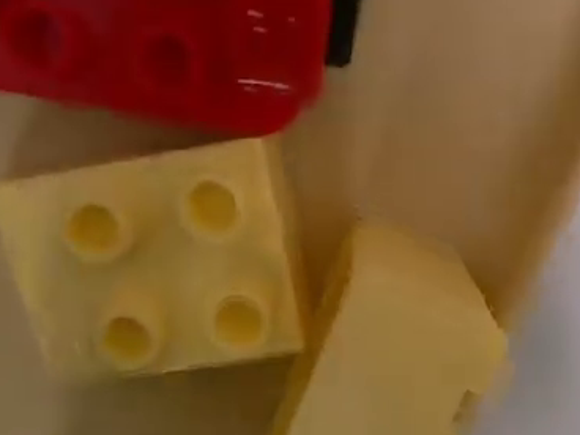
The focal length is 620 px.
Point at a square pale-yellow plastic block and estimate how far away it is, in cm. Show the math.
Pixel: (155, 263)
Edges: (133, 162), (168, 371)
Size in the image = √((168 - 133)² + (371 - 162)²) = 212 px
Real size ≈ 3.2 cm
Depth = focal length · real size / size in the image = 620 · 3.2 / 212 = 9.4 cm
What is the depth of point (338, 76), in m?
0.098
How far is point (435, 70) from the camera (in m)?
0.097
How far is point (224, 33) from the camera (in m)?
0.074
